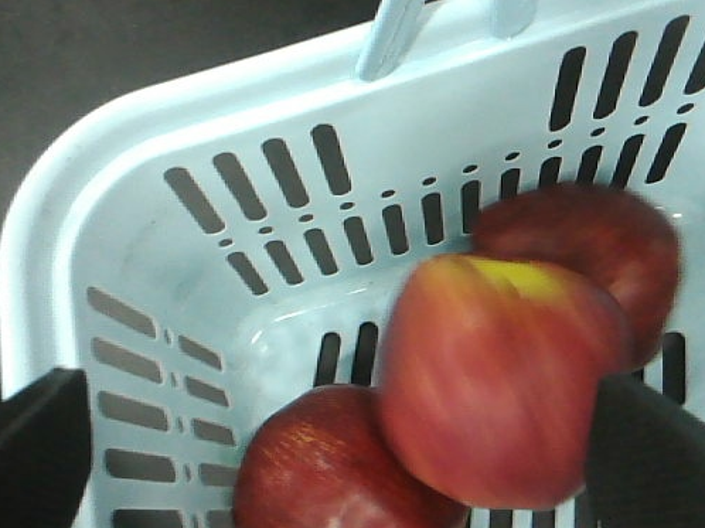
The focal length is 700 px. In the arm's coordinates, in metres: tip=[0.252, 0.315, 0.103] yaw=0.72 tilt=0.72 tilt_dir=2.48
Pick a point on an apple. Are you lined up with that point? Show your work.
Apple: at (598, 231)
Where the gripper would land if lowered vertically: (392, 448)
Gap right in the image: about 0.069 m
Gap up in the image: about 0.075 m
Image right, in the arm's axes = (cos(yaw), sin(yaw)) = (cos(0.72), sin(0.72)) = (0.752, 0.659)
Image up, in the arm's axes = (-sin(yaw), cos(yaw)) = (-0.659, 0.752)
Move = gap right * image right + gap up * image up = 0.069 * (0.752, 0.659) + 0.075 * (-0.659, 0.752) = (0.002, 0.102) m
Target = tip + move = (0.252, 0.315) + (0.002, 0.102) = (0.254, 0.417) m
Length of the move = sqrt(0.002^2 + 0.102^2) = 0.102 m
Lined up (within 0.02 m)? 0.102 >= 0.02, so no
